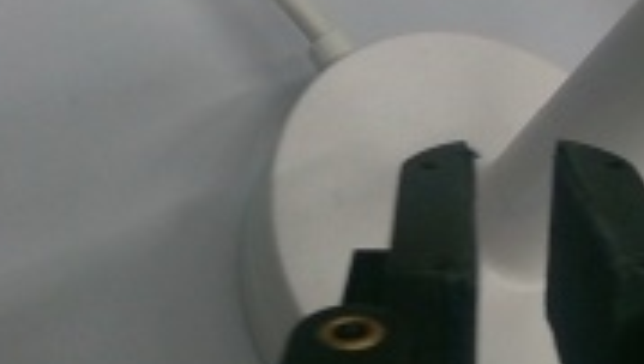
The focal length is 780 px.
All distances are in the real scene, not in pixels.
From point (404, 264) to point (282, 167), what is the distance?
76 millimetres

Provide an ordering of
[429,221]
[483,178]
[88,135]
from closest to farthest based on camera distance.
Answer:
[429,221] < [483,178] < [88,135]

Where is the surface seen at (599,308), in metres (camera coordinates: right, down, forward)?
(0.029, 0.013, 0.078)

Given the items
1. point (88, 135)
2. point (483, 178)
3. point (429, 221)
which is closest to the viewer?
point (429, 221)

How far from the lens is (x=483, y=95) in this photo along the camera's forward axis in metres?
0.174

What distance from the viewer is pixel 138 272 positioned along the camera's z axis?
0.164 metres

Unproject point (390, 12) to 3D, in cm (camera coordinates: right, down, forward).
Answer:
(2.0, -4.8, 21.9)

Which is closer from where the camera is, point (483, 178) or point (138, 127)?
point (483, 178)

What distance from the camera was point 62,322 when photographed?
156 mm

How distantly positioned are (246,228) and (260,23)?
6.5 centimetres

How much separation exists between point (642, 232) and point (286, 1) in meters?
0.131

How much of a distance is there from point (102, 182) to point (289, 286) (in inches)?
2.11

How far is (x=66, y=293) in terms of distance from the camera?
0.521ft

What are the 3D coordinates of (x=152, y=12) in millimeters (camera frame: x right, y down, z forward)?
(-40, -41, 196)

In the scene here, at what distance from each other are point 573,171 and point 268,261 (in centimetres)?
6.9

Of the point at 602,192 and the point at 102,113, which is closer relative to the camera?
the point at 602,192

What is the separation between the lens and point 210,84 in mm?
191

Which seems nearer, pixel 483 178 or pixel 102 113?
pixel 483 178

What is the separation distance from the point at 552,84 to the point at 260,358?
0.092 meters

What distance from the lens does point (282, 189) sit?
5.87 inches

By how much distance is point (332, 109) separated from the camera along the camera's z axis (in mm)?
160

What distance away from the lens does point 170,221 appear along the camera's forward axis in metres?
0.171

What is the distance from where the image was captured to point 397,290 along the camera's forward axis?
0.250 feet
